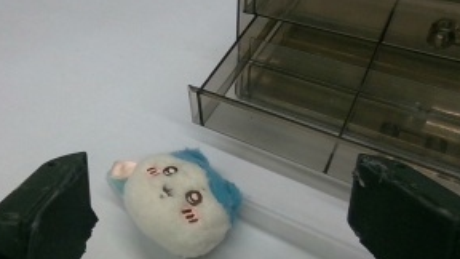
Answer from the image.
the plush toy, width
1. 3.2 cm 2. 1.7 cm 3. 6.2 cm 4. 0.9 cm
3
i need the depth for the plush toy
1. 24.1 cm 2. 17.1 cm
2
